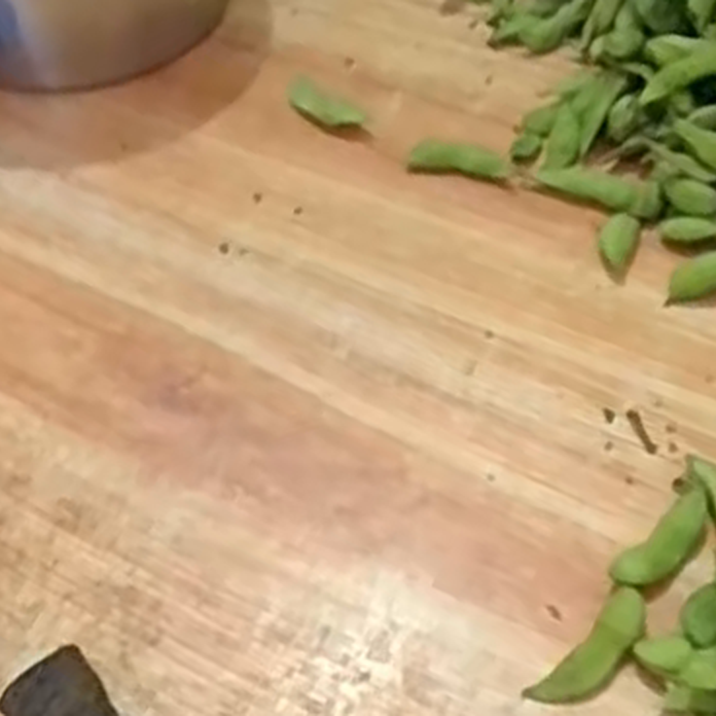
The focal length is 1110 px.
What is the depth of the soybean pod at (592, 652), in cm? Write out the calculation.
Endpoints: (637, 589), (539, 701)
Physical size: about 3.9 cm
Size in the image = sqrt((637 - 539)^2 + (701 - 589)^2) = 149 px
Distance = focal length * physical size / size in the image = 1110 * 3.9 / 149 = 29.1 cm
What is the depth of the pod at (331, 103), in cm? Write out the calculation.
Endpoints: (288, 85), (363, 125)
Physical size: about 3.4 cm
Size in the image = sqrt((363 - 288)^2 + (125 - 85)^2) = 85 px
Distance = focal length * physical size / size in the image = 1110 * 3.4 / 85 = 44.4 cm
